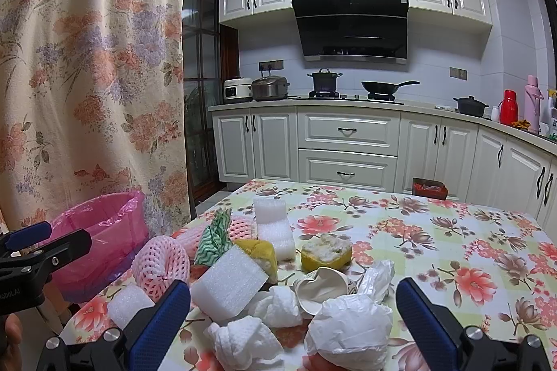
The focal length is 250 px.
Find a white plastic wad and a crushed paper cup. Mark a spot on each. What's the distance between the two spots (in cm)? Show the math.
White plastic wad: pixel (351, 334), depth ≈ 18.2 cm
Crushed paper cup: pixel (321, 290), depth ≈ 24.4 cm
Gap across the image ≈ 2.8 cm
Depth gap = 24.4 − 18.2 = 6.2 cm
Total distance = √(gap across the image² + depth gap²) = √(2.8² + 6.2²) = 6.8 cm
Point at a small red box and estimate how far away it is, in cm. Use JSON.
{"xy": [430, 188], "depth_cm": 144.4}
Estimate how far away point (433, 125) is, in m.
1.41
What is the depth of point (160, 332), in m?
0.08
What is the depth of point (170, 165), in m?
0.70
